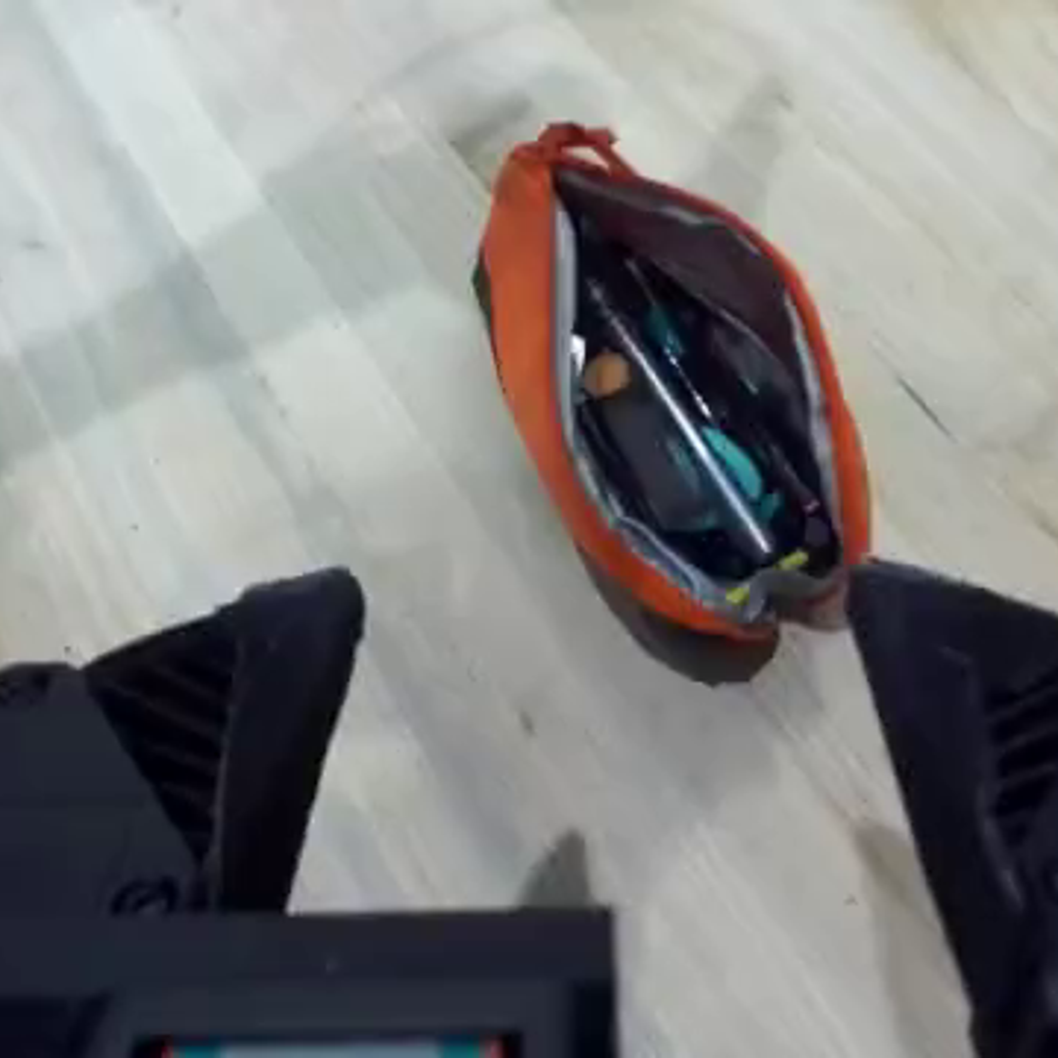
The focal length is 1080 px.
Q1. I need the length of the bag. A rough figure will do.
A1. A ruler laid along the bag would read about 22 centimeters.

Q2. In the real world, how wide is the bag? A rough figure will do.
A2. The estimated width of the bag is 11 centimeters.

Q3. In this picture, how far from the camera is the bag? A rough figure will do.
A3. The estimated depth of the bag from the camera is 44 centimeters.

